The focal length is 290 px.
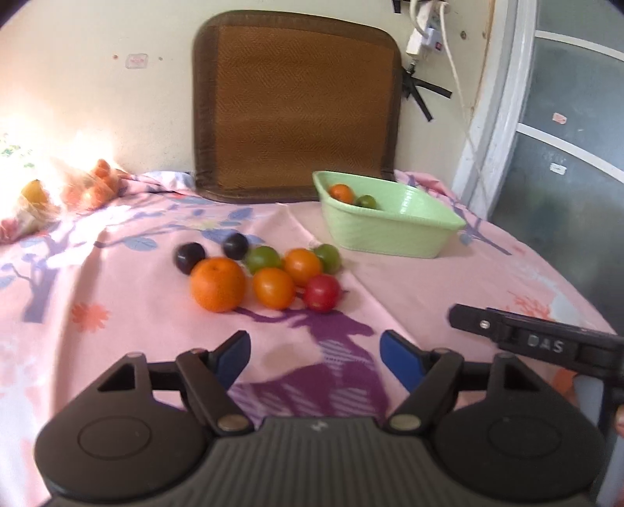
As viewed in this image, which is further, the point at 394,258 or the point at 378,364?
the point at 394,258

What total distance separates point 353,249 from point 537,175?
53.1 cm

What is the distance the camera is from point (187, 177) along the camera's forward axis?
1.317 ft

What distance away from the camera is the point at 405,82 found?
0.481 m

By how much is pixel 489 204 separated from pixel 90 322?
0.772 meters

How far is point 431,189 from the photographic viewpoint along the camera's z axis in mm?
617

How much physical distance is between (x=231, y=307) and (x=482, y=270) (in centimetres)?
30.4

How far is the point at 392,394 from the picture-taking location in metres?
0.161

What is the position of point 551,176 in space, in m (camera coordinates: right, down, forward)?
(0.514, -0.202, 0.463)

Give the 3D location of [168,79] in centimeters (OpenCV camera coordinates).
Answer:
(-22.8, -28.7, 32.9)

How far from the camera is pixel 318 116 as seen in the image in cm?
44.9

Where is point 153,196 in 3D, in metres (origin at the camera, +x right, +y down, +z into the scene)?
(-0.244, -0.105, 0.369)

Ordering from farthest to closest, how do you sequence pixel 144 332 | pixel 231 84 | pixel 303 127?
pixel 303 127, pixel 231 84, pixel 144 332

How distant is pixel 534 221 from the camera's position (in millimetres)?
535

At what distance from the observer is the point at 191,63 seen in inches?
12.97

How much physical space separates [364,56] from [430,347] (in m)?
0.482

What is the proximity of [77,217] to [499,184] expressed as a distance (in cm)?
82.6

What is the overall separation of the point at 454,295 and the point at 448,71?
22.01 inches

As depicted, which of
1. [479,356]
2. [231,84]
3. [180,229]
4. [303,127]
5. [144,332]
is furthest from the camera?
[303,127]

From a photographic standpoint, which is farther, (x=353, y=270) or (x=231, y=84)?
(x=231, y=84)

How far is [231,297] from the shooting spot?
187mm

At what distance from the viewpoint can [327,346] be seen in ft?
0.613

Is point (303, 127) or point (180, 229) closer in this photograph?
point (180, 229)
